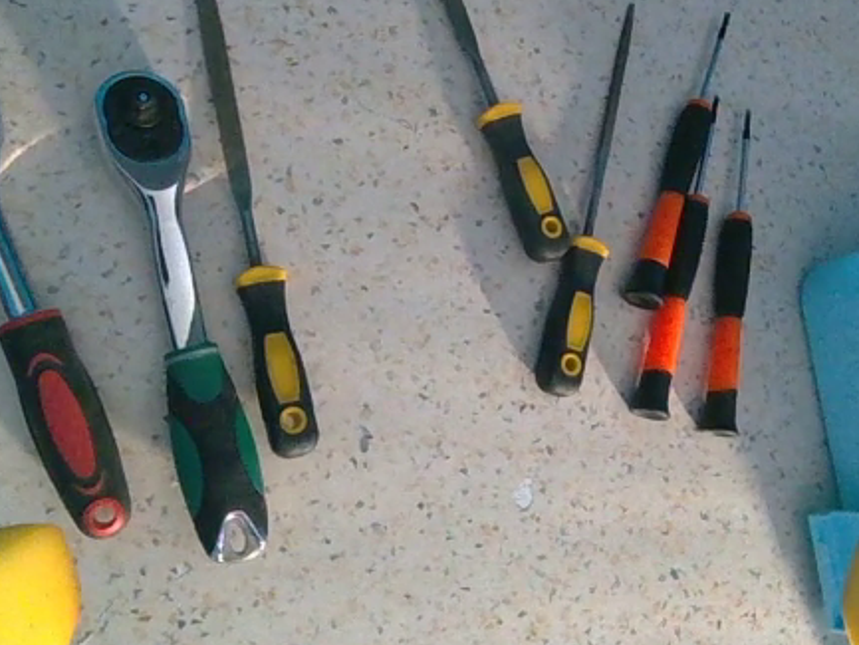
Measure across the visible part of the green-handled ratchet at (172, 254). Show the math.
True size ≈ 15.2 cm
Edges: (131, 71), (241, 561)
Size in pixels = √((241 − 131)² + (561 − 71)²) = 502 px
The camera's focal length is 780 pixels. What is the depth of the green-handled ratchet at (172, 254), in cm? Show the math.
Depth = focal length × true size / size in pixels = 780 × 15.2 / 502 = 23.6 cm
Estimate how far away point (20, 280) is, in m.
0.221
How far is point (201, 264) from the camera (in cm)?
25.1
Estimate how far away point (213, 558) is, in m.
0.226
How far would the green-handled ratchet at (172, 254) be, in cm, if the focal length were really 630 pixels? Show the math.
Depth = focal length × true size / size in pixels = 630 × 15.2 / 502 = 19.1 cm
